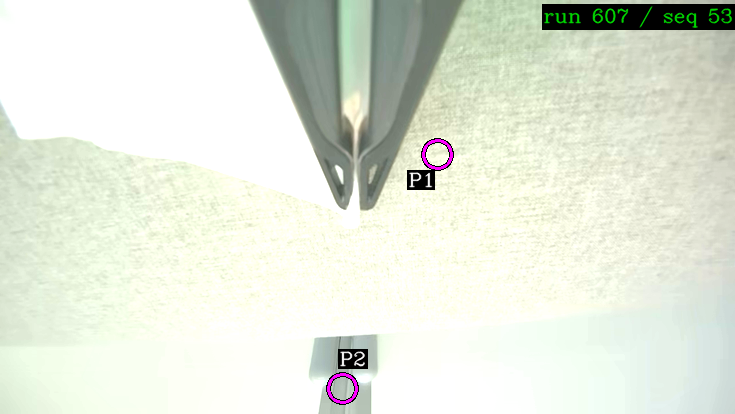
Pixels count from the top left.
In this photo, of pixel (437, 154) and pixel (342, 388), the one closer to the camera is pixel (437, 154).
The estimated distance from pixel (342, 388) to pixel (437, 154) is 16.6 in.
